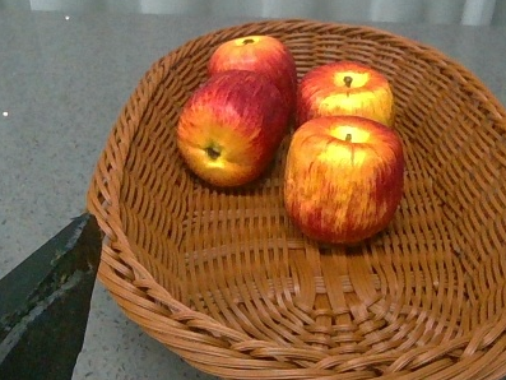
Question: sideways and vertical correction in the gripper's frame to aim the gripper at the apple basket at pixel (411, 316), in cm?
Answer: 6.5 centimeters right, then 13.8 centimeters down

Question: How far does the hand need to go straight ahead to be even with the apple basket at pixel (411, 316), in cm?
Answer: about 8.6 centimeters

